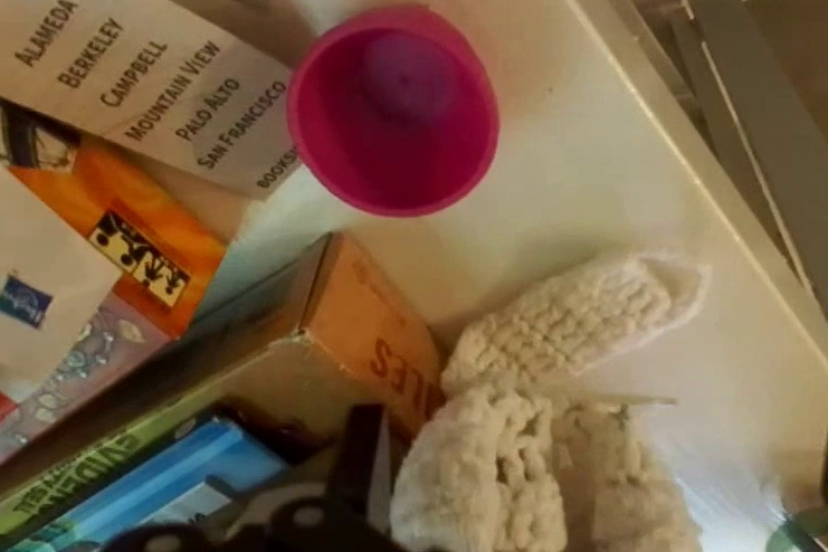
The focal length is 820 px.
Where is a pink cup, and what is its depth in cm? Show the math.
Position in the image: (390, 89)
Opposite edges: (303, 160), (484, 69)
Span in the image = sqrt((484 - 303)**2 + (160 - 69)**2) = 203 px
Real span ~ 5.9 cm
Distance from the camera = focal length * real span / span in the image = 820 * 5.9 / 203 = 23.8 cm
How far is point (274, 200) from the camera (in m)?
0.28
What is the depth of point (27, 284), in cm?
21.3
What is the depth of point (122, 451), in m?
0.29
